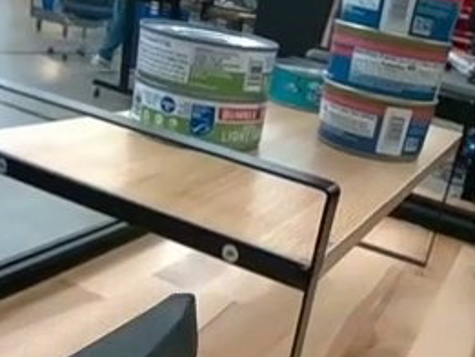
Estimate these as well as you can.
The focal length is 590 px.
**For the log: distance between the teal tin near 295,81 and the blue-and-red-labelled tin near 372,126, in centimetres?**
15.6

**What does the blue-and-red-labelled tin near 372,126 measure lengthwise, in centimetres?**
7.4

**Does the blue-and-red-labelled tin near 372,126 measure wider than 5 cm across?**
no

